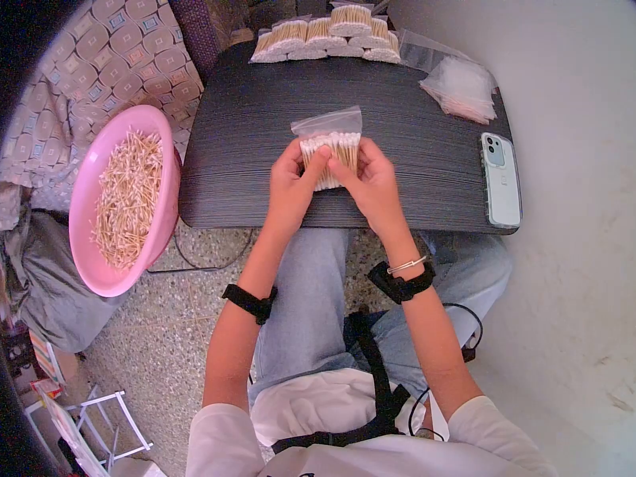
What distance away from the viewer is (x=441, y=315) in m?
0.29

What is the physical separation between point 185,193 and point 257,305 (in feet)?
0.71

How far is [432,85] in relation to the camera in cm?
33.0

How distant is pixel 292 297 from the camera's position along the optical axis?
0.35 m

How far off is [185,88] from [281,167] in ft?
1.26

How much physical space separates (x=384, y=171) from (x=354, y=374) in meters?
0.32

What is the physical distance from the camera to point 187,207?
1.158ft

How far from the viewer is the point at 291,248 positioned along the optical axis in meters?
0.35

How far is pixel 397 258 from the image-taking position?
0.29 m

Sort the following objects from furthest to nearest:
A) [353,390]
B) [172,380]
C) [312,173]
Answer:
[172,380]
[353,390]
[312,173]

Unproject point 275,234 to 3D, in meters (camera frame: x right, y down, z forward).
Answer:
(-0.050, -0.005, 0.287)

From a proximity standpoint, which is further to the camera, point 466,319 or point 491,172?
point 466,319

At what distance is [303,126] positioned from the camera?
0.813 ft

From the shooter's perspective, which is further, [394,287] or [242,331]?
[394,287]

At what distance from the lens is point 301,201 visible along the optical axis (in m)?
0.28

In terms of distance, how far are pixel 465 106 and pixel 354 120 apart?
0.23 metres

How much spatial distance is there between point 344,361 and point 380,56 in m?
0.55

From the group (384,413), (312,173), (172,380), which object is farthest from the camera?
(172,380)

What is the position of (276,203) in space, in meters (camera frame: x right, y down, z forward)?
(-0.049, -0.041, 0.282)

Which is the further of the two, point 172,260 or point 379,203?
point 172,260

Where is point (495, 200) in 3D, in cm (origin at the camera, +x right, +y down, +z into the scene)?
(28.0, -6.7, 31.2)

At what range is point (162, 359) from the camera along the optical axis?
2.655ft

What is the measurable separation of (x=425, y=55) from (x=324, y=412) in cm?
66.0
